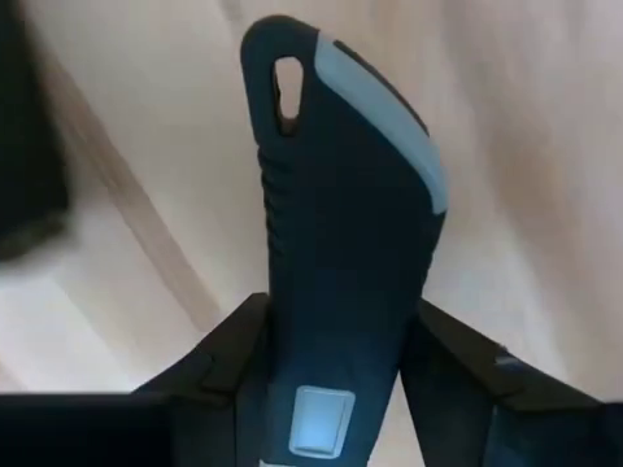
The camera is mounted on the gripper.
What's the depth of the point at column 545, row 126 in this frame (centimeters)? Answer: That's 9.9 centimeters.
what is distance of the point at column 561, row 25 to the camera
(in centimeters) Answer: Depth: 9.2 centimeters.
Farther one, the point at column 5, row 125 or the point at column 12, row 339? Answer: the point at column 12, row 339
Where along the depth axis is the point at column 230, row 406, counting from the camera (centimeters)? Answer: 5.5 centimeters, roughly.
